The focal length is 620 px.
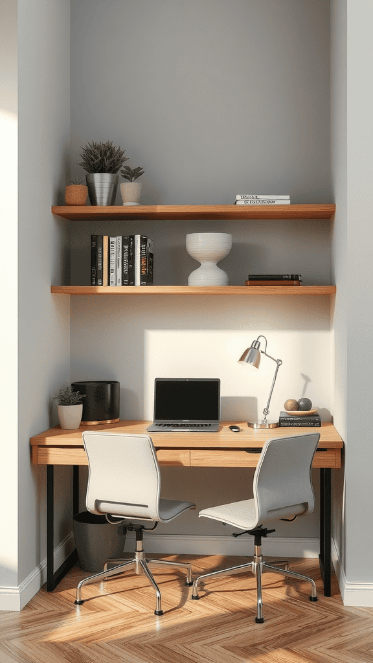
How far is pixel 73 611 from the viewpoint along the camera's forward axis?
2836 mm

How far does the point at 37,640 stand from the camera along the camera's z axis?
2570 millimetres

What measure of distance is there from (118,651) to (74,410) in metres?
1.20

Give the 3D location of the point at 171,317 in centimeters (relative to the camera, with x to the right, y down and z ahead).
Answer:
(-8, -8, 362)

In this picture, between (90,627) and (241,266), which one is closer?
(90,627)

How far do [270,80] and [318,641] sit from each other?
9.51ft

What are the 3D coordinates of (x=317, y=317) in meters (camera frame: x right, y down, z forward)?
(0.74, -0.08, 3.54)

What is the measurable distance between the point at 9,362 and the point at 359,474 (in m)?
1.68

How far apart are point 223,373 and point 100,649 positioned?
1.61 meters

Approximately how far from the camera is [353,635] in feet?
8.50

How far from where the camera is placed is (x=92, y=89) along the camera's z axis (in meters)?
3.68

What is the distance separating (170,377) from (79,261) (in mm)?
872

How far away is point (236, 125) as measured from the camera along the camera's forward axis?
3.60 m

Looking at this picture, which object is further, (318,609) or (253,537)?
(253,537)

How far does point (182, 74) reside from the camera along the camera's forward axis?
3625 mm

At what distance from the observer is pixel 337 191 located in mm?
3221

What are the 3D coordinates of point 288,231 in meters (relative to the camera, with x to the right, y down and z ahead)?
(0.58, -0.57, 3.57)

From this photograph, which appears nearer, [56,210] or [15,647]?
[15,647]

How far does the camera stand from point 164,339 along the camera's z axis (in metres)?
3.63

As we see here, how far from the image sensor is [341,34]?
9.96 ft

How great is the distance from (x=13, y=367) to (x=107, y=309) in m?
0.93
